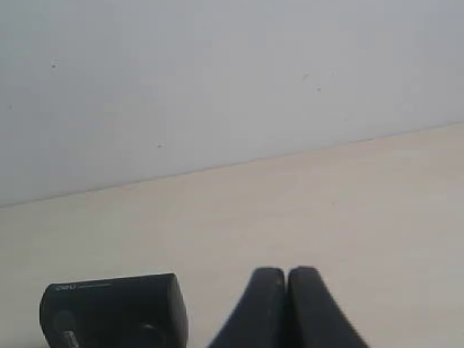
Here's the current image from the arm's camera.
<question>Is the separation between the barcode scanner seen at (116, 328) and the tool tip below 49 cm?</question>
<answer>yes</answer>
